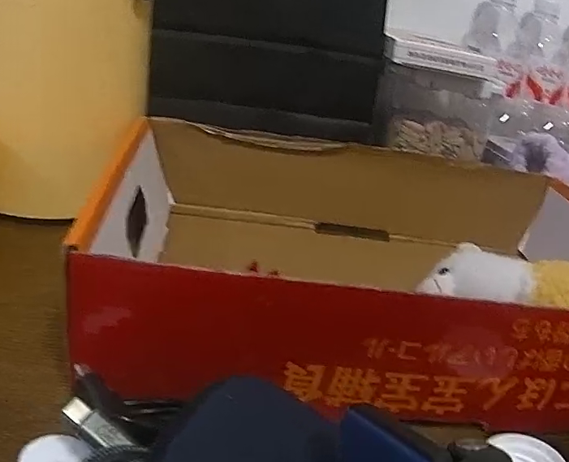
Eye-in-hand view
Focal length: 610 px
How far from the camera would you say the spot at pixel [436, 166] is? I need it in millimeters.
448
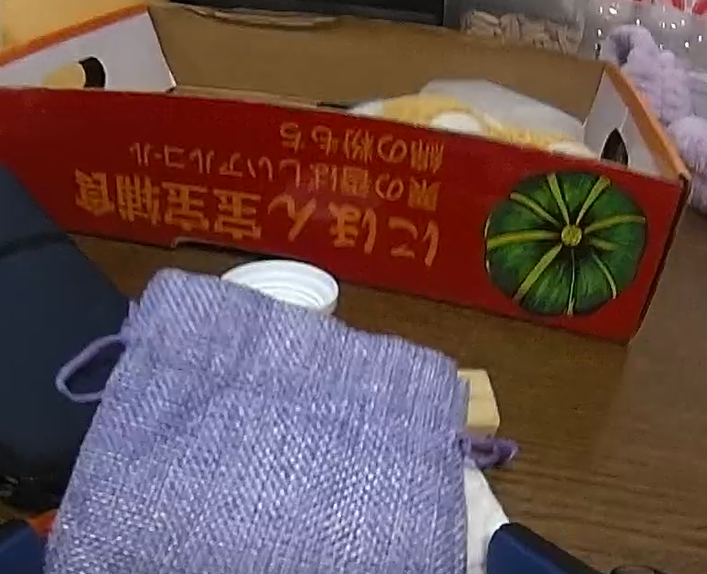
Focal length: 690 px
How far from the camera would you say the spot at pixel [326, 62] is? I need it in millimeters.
451
